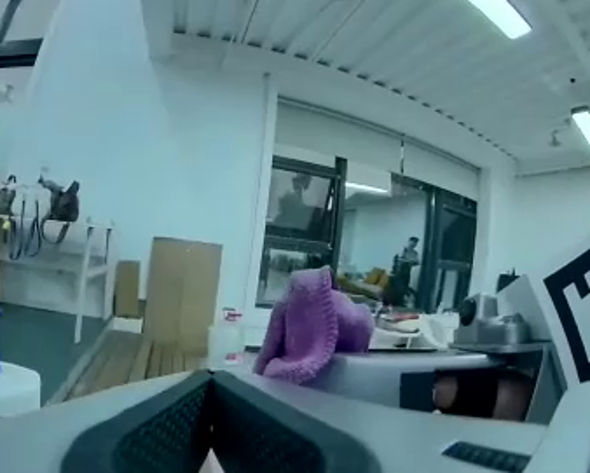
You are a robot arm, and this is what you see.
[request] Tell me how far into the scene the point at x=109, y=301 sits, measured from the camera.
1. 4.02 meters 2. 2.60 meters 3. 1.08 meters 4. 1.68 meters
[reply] 4. 1.68 meters
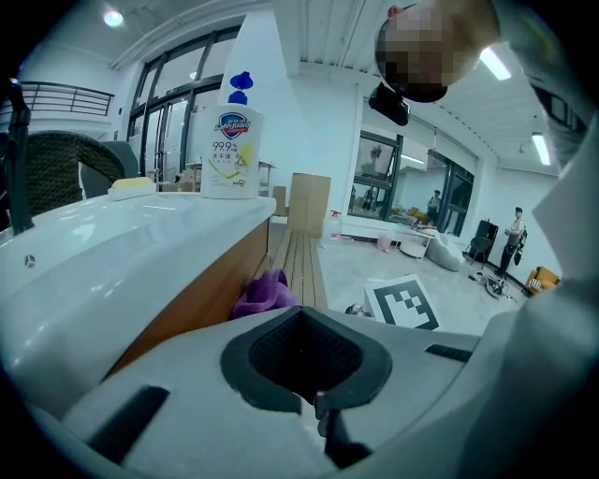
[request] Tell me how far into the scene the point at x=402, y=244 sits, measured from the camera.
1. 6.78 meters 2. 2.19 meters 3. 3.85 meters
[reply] 2. 2.19 meters
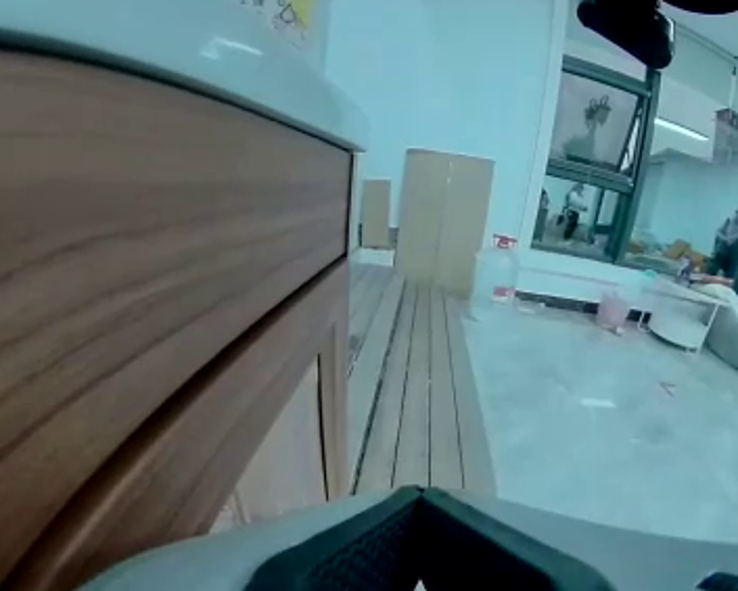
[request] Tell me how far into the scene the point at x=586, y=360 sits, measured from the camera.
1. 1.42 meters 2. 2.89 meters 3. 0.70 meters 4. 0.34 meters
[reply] 1. 1.42 meters
